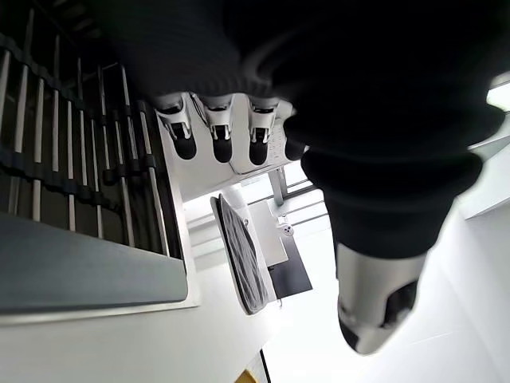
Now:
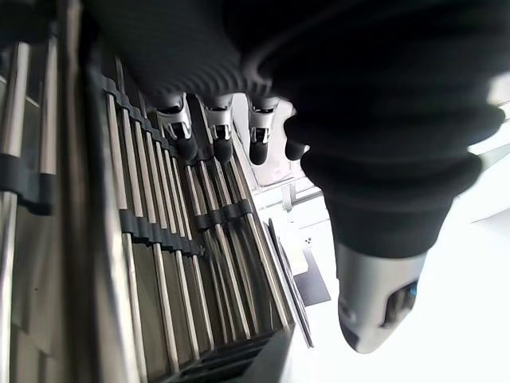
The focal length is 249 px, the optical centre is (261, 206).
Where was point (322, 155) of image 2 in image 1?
on the gripper
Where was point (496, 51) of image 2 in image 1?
on the gripper
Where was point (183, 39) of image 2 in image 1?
on the gripper
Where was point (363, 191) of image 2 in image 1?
on the gripper
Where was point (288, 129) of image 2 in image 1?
on the gripper
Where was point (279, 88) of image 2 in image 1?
on the gripper
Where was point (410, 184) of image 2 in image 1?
on the gripper
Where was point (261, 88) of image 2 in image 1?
on the gripper
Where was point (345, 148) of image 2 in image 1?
on the gripper
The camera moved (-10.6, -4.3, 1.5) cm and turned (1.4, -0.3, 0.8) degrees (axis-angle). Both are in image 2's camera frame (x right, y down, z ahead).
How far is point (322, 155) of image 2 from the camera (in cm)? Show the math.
Match in image 1: it moves with the camera, so can't triangulate
Depth by eye ≈ 6.1 cm
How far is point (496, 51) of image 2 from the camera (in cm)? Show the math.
Match in image 1: it moves with the camera, so can't triangulate
Depth by eye ≈ 4.5 cm
